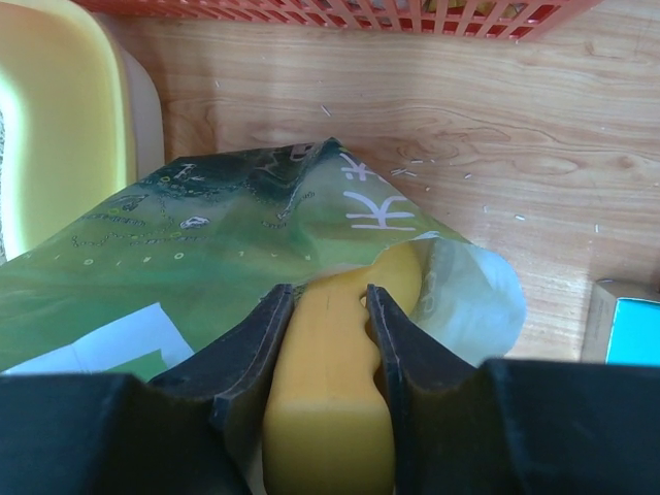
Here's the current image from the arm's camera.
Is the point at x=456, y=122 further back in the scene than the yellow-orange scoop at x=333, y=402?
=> Yes
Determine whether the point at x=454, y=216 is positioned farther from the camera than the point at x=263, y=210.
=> Yes
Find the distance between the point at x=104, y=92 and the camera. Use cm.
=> 29.8 cm.
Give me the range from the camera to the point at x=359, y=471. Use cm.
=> It's roughly 7.9 cm from the lens.
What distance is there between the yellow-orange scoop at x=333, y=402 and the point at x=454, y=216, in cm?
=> About 28.7 cm apart.
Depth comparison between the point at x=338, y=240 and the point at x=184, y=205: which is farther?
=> The point at x=184, y=205 is more distant.
